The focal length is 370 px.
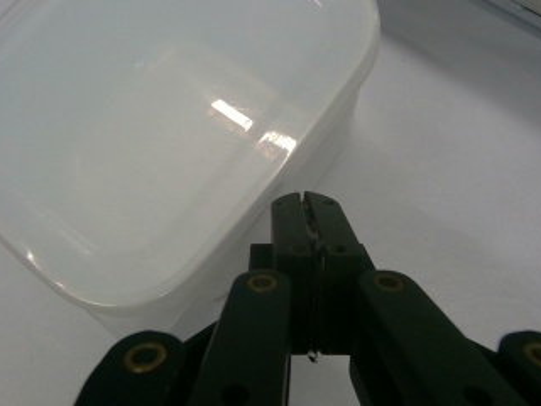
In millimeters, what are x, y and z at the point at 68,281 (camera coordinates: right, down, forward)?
(-82, 32, 149)

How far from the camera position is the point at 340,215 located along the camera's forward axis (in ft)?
0.316

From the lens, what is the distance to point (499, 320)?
13.4cm

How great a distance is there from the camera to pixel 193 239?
0.150 meters

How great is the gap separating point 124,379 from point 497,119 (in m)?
0.168

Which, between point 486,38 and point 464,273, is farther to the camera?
point 486,38

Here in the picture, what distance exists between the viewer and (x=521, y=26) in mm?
165

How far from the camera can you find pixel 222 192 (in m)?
0.159

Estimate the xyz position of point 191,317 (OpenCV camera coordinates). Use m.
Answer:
(-0.034, 0.049, 0.156)

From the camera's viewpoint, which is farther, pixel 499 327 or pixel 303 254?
pixel 499 327

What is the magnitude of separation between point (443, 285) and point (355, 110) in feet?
0.270

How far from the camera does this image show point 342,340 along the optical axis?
0.258 feet

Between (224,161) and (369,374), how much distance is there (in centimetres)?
11.4

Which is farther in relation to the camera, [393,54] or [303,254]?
[393,54]

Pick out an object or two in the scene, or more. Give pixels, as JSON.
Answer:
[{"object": "container", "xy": [142, 134]}]

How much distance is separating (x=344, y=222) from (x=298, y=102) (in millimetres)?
89

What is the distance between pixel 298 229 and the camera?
92mm

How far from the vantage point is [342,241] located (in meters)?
0.084
